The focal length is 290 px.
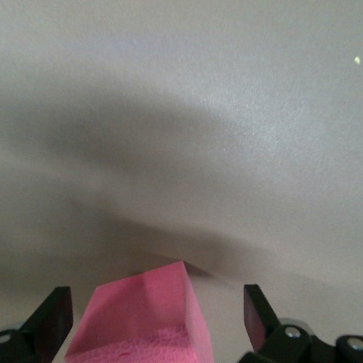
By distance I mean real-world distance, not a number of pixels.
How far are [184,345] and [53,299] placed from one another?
0.063m

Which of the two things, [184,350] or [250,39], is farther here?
[250,39]

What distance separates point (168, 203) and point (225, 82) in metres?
0.074

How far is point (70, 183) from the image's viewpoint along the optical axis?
16.7 cm

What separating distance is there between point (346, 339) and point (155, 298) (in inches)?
3.31

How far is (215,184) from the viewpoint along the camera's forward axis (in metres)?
0.167

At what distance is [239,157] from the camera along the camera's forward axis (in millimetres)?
164

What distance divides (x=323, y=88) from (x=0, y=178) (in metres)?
0.187

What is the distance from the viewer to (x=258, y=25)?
0.149 meters

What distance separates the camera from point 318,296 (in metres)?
0.183

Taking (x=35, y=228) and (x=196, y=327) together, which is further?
(x=35, y=228)

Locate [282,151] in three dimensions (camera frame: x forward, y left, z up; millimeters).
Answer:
(163, -57, 17)

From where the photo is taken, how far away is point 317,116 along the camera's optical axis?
0.522 feet

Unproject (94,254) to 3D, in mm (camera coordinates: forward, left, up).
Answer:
(177, 53, -45)

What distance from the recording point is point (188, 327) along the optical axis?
0.414ft

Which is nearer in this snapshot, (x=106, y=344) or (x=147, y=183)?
(x=106, y=344)

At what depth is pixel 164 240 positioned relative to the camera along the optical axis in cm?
17.5
